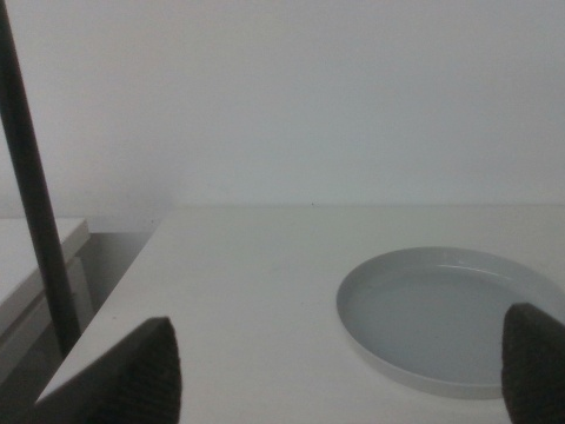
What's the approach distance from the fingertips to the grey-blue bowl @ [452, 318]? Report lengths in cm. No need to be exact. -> 26cm
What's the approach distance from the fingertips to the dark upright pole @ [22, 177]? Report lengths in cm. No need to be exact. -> 28cm
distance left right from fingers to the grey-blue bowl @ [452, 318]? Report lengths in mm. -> right: 94mm
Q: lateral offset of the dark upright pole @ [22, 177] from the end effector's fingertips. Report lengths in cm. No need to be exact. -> left: 23cm
